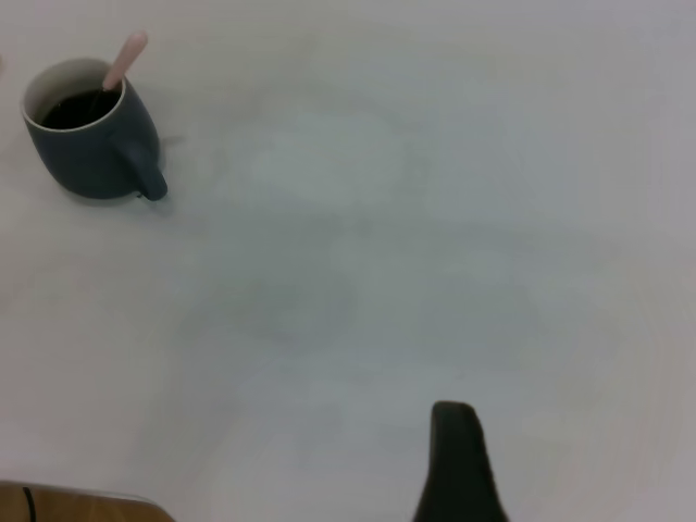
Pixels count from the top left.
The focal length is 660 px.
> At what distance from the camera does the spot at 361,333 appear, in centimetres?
52.8 cm
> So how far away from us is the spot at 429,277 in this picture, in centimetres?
55.4 cm
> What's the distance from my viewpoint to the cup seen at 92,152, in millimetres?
531 mm
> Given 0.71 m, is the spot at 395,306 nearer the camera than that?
yes
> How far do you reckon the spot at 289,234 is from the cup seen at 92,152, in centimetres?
17.0 cm
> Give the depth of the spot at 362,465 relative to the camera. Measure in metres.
0.476 m
